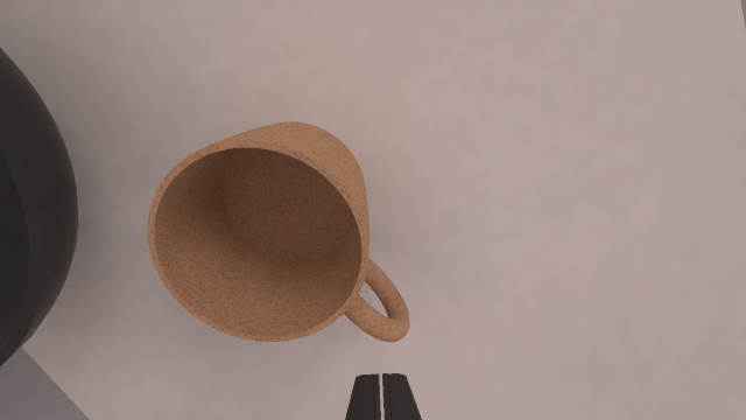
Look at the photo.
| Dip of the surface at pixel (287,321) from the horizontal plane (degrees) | 88 deg |
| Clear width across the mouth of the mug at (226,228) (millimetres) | 75 mm |
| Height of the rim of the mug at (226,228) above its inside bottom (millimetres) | 57 mm |
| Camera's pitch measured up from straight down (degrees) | 21 deg |
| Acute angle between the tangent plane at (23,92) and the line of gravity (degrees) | 21 deg |
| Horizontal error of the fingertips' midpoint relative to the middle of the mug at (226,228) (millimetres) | 53 mm |
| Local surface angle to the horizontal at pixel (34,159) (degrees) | 85 deg |
